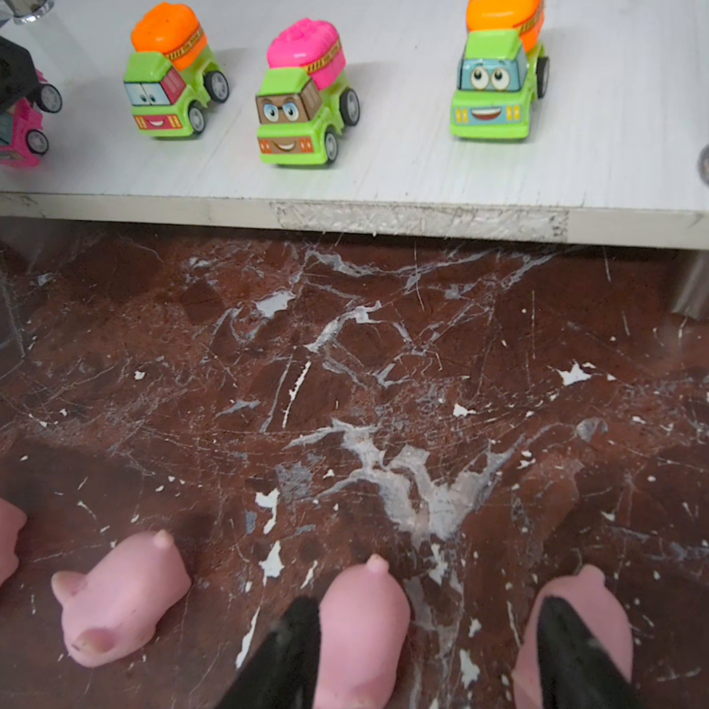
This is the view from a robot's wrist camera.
- Which half of the photo, left or right, would you crop off to get rid of the pig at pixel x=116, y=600?
- left
- In an upside-down mirrored copy of this picture, flipped only top to bottom, which half holds the orange-topped truck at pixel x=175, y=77: right or left?
- left
- Suppose the right side of the image were blacked out. Would the orange-topped truck be hidden?
- no
- To get the pig out of the picture by the longest sideways route, do I slide it left or right?
- right
